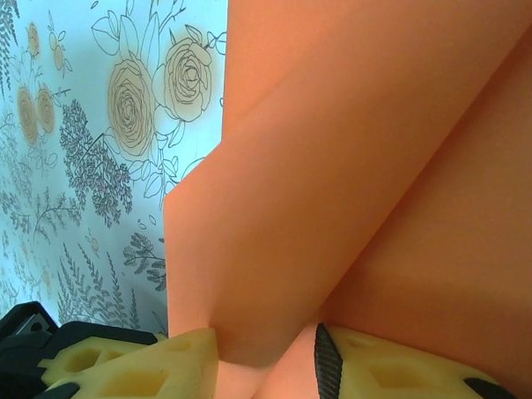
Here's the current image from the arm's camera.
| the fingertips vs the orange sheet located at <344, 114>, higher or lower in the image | lower |
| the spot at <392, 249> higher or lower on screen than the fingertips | higher |
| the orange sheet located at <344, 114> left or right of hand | right |
